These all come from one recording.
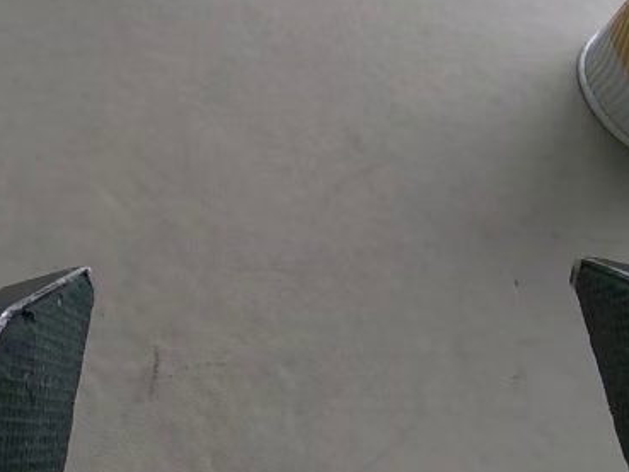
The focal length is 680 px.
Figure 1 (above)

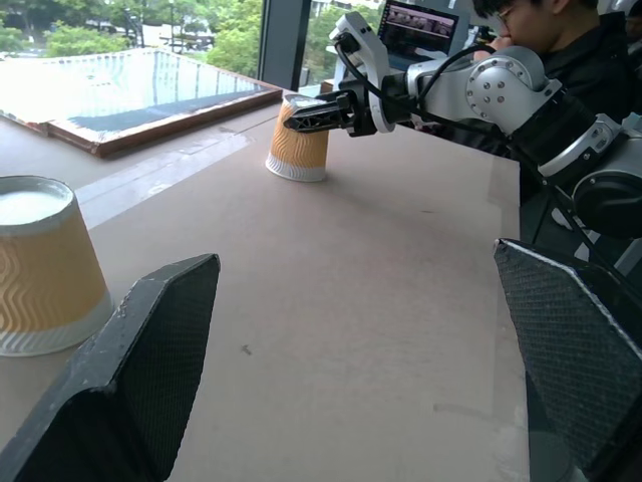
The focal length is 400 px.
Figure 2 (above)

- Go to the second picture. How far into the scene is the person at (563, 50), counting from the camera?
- 83.4cm, roughly.
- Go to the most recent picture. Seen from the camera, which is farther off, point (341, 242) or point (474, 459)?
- That's point (341, 242).
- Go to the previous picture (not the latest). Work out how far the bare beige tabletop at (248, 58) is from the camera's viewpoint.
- Around 21.6cm.
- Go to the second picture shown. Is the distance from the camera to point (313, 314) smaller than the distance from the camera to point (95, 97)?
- yes
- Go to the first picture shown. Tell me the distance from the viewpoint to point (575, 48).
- 24.7cm from the camera.
